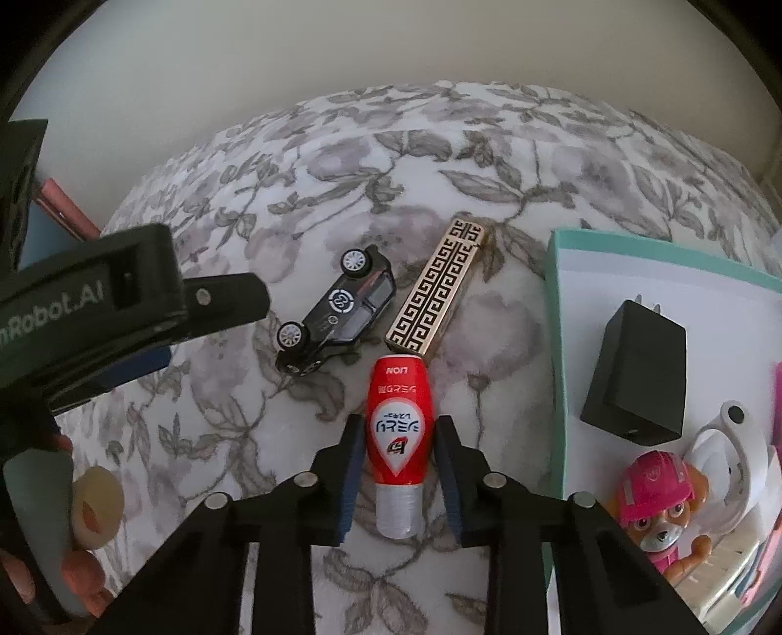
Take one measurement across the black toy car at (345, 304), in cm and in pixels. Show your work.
Actual size ≈ 7.0 cm
Endpoints: (286, 373), (386, 257)
Size in pixels = √((386 - 286)² + (373 - 257)²) = 153 px
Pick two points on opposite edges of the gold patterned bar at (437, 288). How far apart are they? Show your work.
Actual size ≈ 2.1 cm
Endpoints: (418, 277), (457, 300)
Size in pixels = √((457 - 418)² + (300 - 277)²) = 45 px
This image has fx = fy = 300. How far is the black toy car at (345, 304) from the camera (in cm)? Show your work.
Depth = focal length · actual size / size in pixels = 300 · 7.0 / 153 = 13.7 cm
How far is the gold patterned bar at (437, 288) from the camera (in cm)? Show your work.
Depth = focal length · actual size / size in pixels = 300 · 2.1 / 45 = 14.0 cm
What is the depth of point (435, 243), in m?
0.164
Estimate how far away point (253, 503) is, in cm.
6.8
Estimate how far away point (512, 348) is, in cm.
13.3
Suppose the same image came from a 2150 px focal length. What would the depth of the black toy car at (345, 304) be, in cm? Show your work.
Depth = focal length · actual size / size in pixels = 2150 · 7.0 / 153 = 98.4 cm
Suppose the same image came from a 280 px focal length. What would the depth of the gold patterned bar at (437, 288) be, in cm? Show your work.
Depth = focal length · actual size / size in pixels = 280 · 2.1 / 45 = 13.1 cm
